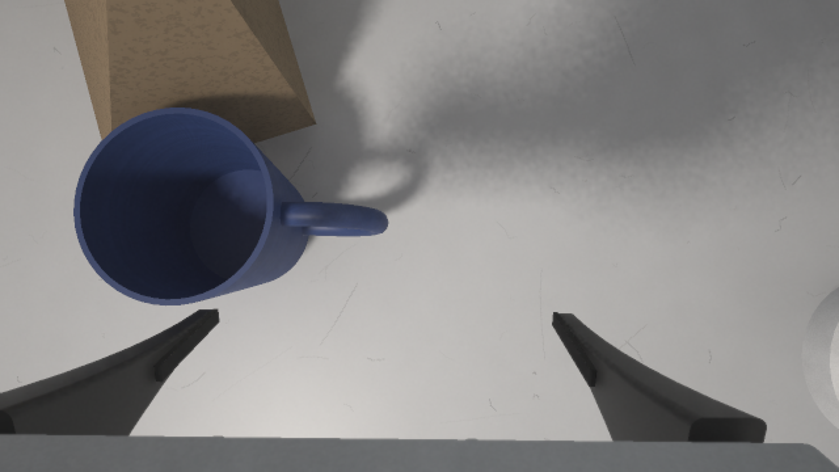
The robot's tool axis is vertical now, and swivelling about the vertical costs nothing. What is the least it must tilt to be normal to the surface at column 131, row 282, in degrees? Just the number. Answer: 86
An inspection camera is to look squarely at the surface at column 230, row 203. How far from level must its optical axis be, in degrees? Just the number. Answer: 90
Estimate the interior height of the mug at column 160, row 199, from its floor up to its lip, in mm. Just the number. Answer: 74
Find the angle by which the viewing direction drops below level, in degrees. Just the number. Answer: 85
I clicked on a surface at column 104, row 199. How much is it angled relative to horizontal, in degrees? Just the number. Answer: 86
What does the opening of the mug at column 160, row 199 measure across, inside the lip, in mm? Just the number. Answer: 69
